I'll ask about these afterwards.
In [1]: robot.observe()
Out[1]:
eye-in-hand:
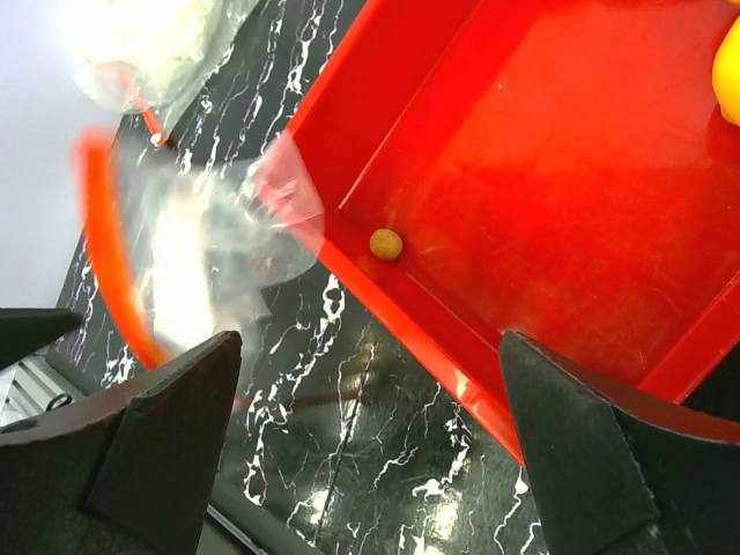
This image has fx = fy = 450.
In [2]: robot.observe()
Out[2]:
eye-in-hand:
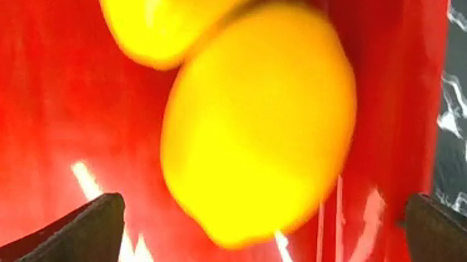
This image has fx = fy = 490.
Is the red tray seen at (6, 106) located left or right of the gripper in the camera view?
left
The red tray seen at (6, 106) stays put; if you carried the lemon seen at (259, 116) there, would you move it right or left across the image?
left
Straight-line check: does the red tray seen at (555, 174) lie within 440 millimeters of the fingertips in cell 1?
Yes
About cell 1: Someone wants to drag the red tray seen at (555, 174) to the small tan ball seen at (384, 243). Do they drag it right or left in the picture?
left
